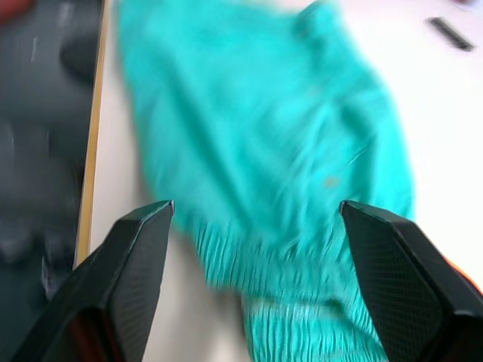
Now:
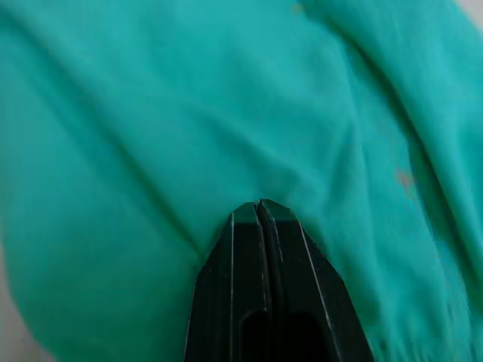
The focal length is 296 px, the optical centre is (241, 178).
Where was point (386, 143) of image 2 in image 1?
[341, 171]
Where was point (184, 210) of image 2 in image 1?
[235, 176]
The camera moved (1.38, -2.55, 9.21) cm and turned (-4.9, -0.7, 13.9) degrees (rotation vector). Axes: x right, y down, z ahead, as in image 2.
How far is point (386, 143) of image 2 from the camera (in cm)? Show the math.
Same point in image 1: (341, 171)
Lens distortion: small
Corrected for the turn = (341, 171) rotated by (4.9, 0.7, -13.9) degrees = (338, 121)
Shift in x = 338 - 386 = -48 px
Pixels from centre = 338 - 241 = 97 px
Depth = (focal length · move right - pixels from centre · move ahead) / shift = (296 · 1.38 - 97 · 9.21) / (-48) = (408.48 - 893.37) / (-48) = -484.89 / (-48) = 10.1 cm
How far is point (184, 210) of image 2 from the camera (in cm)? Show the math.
Same point in image 1: (235, 176)
Lens distortion: small
Corrected for the turn = (235, 176) rotated by (4.9, 0.7, -13.9) degrees = (235, 152)
Shift in y = 152 - 210 = -58 px
Pixels from centre = 152 - 178 = -26 px
Depth = (focal length · move down - pixels from centre · move ahead) / shift = (296 · (-2.55) - (-26) · 9.21) / (-58) = (-754.8 - (-239.46)) / (-58) = -515.34 / (-58) = 8.9 cm
